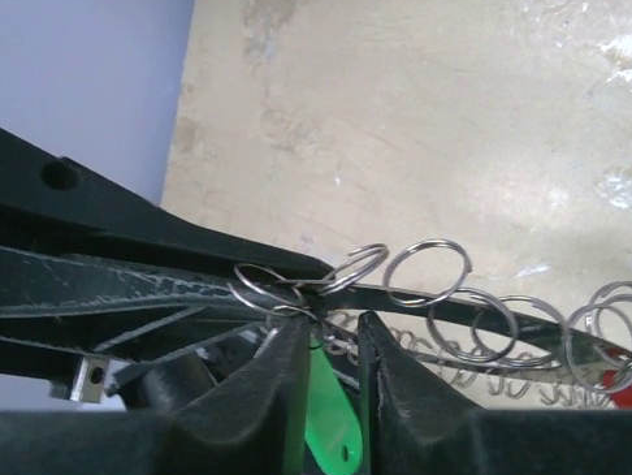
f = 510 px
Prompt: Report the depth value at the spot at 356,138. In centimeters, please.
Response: roughly 46.0 centimeters

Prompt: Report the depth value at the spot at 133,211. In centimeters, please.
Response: roughly 14.6 centimeters

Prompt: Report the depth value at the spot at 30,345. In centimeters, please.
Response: roughly 15.3 centimeters

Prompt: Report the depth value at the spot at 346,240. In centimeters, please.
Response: roughly 46.3 centimeters

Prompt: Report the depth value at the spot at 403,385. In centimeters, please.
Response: roughly 8.8 centimeters

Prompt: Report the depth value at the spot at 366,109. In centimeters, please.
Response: roughly 45.5 centimeters

